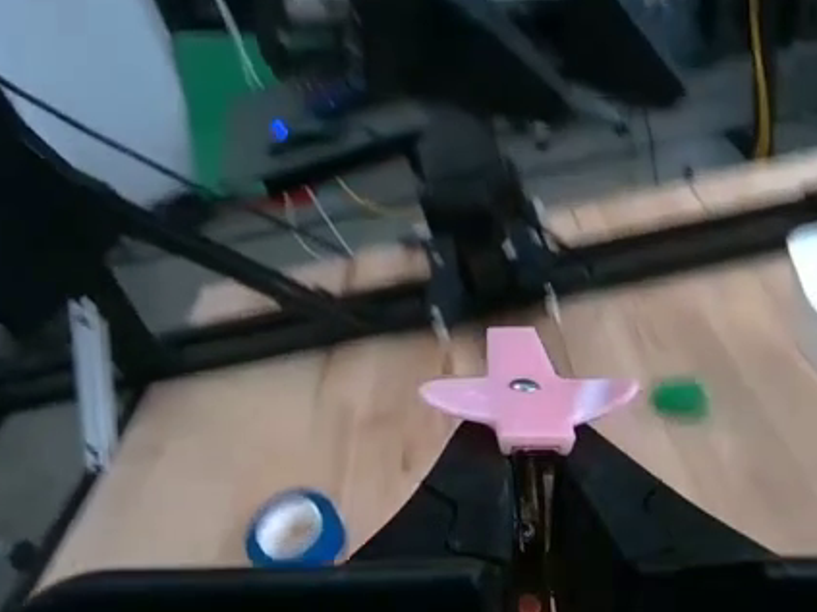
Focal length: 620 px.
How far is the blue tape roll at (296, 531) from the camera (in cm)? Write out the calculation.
Actual size ≈ 6.3 cm
Opposite edges: (250, 528), (342, 528)
Size in the image = 342 − 250 = 92 px
Distance from the camera = focal length × actual size ÷ size in the image = 620 × 6.3 ÷ 92 = 42.5 cm
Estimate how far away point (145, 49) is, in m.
3.28
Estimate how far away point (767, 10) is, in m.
2.19
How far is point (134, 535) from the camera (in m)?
0.48
